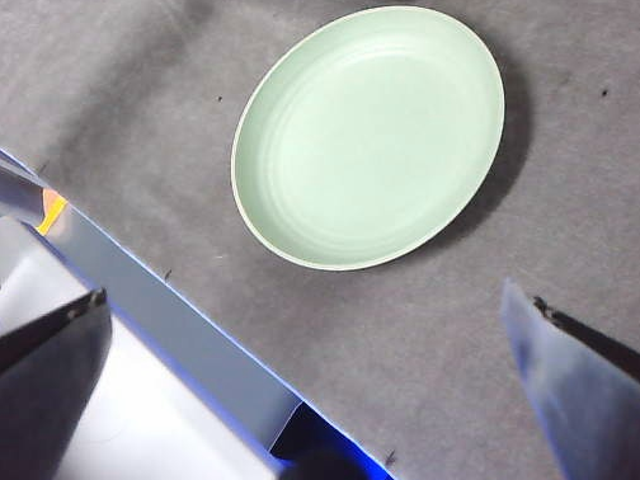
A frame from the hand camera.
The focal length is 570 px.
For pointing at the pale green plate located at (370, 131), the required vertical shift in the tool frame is down.
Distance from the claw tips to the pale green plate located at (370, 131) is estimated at 27.7 cm.
